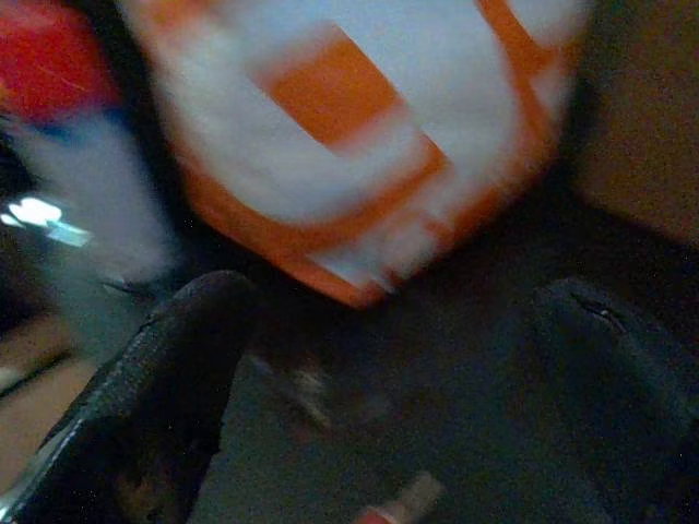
Query: nearer the camera? the spot at pixel (395, 367) or the spot at pixel (216, 91)
Result: the spot at pixel (216, 91)
Query: What is the Euclidean distance between the spot at pixel (216, 91) and the spot at pixel (149, 353)?
Result: 18.3 centimetres
Query: The spot at pixel (149, 353) and the spot at pixel (446, 314): which is further from the camera?
Result: the spot at pixel (446, 314)
Query: What distance separates the spot at pixel (84, 186) from the camera?
Result: 28.8 centimetres
Query: From the camera, how far is the spot at pixel (463, 361)?
Result: 30.5 centimetres
Query: Looking at this photo, what's the depth of the spot at pixel (433, 207)?
Result: 30.0 centimetres
